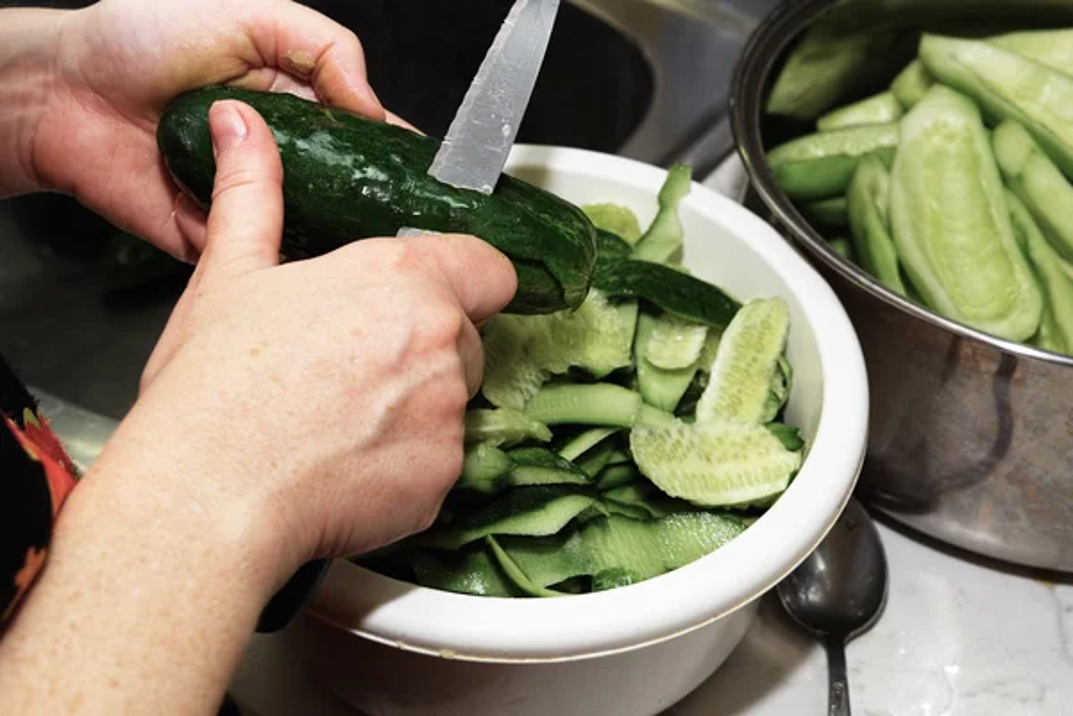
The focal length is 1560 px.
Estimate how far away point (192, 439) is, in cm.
43.6
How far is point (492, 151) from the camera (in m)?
0.538
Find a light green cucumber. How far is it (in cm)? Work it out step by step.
Pixel: (959, 221)
Opposite edges: (921, 102), (996, 335)
Apparent size = sqrt((996 - 921)^2 + (335 - 102)^2) = 245 px
Physical size: about 11.0 cm
Distance = focal length * physical size / apparent size = 1560 * 11.0 / 245 = 70.0 cm
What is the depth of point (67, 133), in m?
0.602
